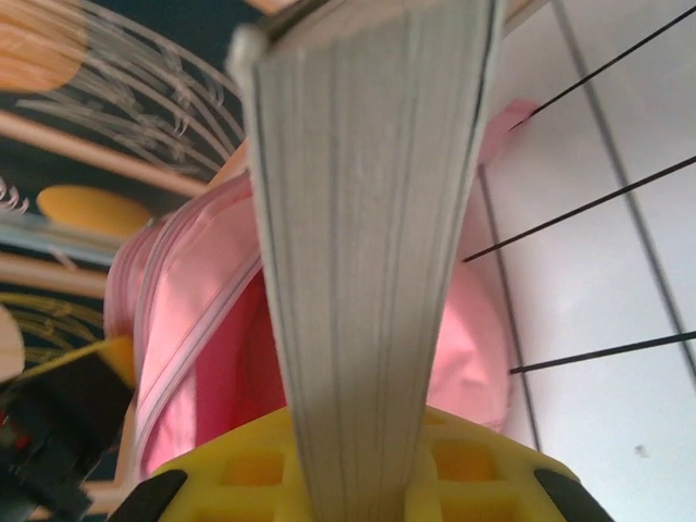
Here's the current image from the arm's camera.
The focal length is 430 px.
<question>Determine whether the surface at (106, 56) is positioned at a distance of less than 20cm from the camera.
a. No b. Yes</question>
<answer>a</answer>
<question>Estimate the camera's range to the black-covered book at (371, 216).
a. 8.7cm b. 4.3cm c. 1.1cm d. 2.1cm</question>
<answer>b</answer>
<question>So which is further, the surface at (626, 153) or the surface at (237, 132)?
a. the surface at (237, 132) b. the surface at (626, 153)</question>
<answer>a</answer>
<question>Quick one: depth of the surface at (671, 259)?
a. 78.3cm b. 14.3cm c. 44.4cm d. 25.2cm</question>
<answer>d</answer>
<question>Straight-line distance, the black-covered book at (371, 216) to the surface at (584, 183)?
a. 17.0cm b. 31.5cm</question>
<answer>b</answer>
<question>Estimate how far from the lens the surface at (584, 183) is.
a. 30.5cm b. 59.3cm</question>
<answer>a</answer>
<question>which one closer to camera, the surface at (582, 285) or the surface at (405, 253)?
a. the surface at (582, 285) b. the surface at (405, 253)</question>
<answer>b</answer>
